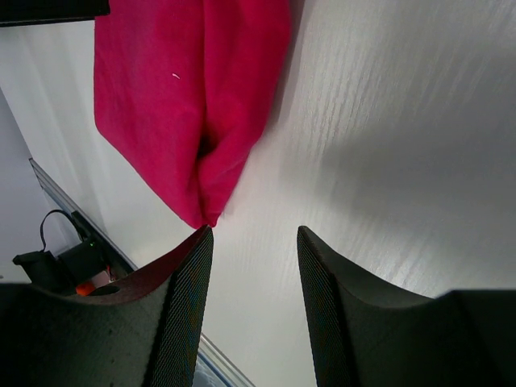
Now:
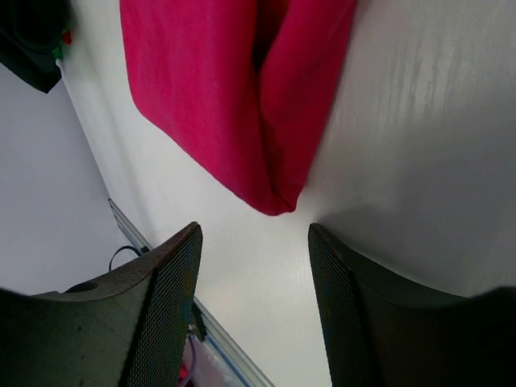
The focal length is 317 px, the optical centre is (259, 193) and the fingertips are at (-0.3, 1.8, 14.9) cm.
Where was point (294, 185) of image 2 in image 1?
[216, 213]
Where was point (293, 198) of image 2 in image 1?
[215, 220]
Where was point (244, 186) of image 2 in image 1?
[187, 218]
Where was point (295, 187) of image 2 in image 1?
[216, 214]
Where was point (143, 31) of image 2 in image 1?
[114, 93]
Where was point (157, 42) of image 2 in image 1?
[126, 108]
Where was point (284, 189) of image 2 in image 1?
[209, 216]
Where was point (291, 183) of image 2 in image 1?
[214, 212]
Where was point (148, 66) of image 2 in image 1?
[117, 118]
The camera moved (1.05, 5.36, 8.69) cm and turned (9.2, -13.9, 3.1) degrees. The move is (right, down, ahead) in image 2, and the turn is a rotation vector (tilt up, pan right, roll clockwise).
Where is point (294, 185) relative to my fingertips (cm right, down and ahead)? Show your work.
Match in image 1: (216, 213)
Lens distortion: small
Corrected for the turn = (216, 213) rotated by (-9.2, 13.9, -3.1) degrees = (296, 265)
Disparity in y = 265 - 185 = 80 px
Pixels from centre = 265 - 193 = 72 px
Depth = (focal length * move down - pixels from centre * move ahead) / disparity = (317 * 5.36 - 72 * 8.69) / 80 = (1699.12 - 625.68) / 80 = 1073.44 / 80 = 13.4 cm
Right of the camera = (x - centre x) * depth / focal length = (294 - 259) * 13.4 / 317 = 1.5 cm
Down from the camera = (y - centre y) * depth / focal length = (185 - 193) * 13.4 / 317 = -0.3 cm
From the fingertips = (right, down, depth) - fingertips = (1.5, -0.3, 13.4) - (-0.3, 1.8, 14.9) = (1.8, -2.1, -1.5) cm
If I closed now, would that point be between the fingertips? no
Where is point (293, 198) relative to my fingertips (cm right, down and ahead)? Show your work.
Match in image 1: (215, 220)
Lens distortion: small
Corrected for the turn = (215, 220) rotated by (-9.2, 13.9, -3.1) degrees = (295, 273)
Disparity in y = 273 - 198 = 75 px
Pixels from centre = 273 - 193 = 80 px
Depth = (focal length * move down - pixels from centre * move ahead) / disparity = (317 * 5.36 - 80 * 8.69) / 75 = (1699.12 - 695.2) / 75 = 1003.92 / 75 = 13.4 cm
Right of the camera = (x - centre x) * depth / focal length = (293 - 259) * 13.4 / 317 = 1.4 cm
Down from the camera = (y - centre y) * depth / focal length = (198 - 193) * 13.4 / 317 = 0.2 cm
From the fingertips = (right, down, depth) - fingertips = (1.4, 0.2, 13.4) - (-0.3, 1.8, 14.9) = (1.7, -1.6, -1.5) cm
If I closed now, would that point be between the fingertips? no
